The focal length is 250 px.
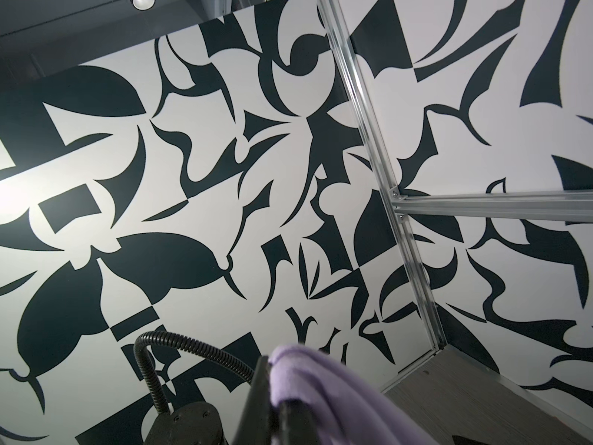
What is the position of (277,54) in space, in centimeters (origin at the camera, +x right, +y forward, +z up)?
(-4.8, 58.3, 36.8)

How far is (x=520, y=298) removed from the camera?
50.9 cm

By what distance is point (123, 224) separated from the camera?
1.657 feet

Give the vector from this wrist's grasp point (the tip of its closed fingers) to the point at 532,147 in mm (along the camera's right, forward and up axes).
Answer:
(348, 298, 153)

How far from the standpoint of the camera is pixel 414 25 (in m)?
0.460

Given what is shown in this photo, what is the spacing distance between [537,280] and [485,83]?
1.068 feet

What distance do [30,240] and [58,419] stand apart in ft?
1.209

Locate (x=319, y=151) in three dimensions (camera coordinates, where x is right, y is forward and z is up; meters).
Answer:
(0.054, 0.633, 0.167)

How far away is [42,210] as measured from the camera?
0.458 m

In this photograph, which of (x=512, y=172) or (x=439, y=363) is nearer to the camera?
(x=512, y=172)

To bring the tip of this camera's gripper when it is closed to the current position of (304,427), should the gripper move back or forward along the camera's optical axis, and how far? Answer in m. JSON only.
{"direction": "back", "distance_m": 0.026}

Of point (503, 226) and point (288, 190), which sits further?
point (288, 190)

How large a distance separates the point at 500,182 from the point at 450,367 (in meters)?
0.464

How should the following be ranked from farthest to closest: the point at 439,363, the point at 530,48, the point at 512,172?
the point at 439,363 > the point at 512,172 > the point at 530,48

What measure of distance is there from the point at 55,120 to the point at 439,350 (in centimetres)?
108.1

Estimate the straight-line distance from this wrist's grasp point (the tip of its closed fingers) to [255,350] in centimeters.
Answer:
59.3

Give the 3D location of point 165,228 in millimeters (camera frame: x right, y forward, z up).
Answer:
(-292, 532, -12)

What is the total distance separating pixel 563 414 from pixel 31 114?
115.6 centimetres

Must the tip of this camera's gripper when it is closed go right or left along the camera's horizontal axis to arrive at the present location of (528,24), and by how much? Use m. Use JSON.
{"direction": "right", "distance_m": 0.297}

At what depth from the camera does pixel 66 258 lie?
477 millimetres

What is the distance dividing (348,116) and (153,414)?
82.7 cm

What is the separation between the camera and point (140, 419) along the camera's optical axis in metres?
0.546

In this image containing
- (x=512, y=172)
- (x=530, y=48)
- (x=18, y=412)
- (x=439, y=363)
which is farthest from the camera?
(x=439, y=363)

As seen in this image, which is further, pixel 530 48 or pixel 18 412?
pixel 18 412

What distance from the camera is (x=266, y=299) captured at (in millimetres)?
620

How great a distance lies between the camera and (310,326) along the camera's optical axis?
2.176 ft

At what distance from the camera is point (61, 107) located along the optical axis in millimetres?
456
